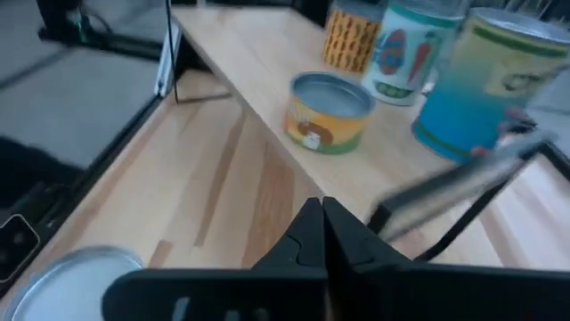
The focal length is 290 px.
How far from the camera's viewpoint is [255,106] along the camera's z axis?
243 mm

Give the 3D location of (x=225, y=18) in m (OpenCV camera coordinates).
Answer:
(-0.092, -0.199, 0.397)

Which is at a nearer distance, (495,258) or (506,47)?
(506,47)

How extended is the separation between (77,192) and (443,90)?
0.385 meters

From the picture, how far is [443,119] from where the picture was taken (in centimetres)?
22.3

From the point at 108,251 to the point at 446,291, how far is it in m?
0.207

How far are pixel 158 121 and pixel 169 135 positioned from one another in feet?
0.131

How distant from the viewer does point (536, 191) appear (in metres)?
0.475

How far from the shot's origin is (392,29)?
0.255 m

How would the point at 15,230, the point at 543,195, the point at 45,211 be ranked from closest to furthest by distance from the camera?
1. the point at 15,230
2. the point at 45,211
3. the point at 543,195

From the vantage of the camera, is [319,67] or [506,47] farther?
[319,67]

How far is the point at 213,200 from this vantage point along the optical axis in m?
0.350

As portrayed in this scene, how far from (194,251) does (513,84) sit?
0.306 meters

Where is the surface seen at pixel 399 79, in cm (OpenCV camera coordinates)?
(10.2, -7.7, 27.2)

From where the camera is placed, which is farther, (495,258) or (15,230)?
(495,258)

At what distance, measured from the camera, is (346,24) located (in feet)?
1.000

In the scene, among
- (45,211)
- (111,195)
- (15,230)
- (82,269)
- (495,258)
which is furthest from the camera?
(495,258)

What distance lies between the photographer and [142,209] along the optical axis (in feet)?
1.059

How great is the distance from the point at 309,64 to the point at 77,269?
0.278 metres

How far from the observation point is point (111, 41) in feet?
1.922

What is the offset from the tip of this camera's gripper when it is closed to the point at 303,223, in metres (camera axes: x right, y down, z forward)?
(-0.007, -0.001, -0.029)

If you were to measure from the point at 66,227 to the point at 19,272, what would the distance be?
0.052 m

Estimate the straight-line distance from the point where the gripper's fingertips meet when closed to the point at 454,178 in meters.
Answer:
0.097

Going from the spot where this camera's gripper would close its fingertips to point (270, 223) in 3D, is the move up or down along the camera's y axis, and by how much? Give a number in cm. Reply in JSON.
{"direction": "down", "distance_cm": 5.4}

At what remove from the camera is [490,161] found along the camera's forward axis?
7.24 inches

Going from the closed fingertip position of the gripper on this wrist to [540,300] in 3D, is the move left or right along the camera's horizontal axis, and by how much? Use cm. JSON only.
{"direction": "right", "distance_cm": 2.0}

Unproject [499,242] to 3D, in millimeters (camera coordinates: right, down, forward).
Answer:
(275, 107, 377)
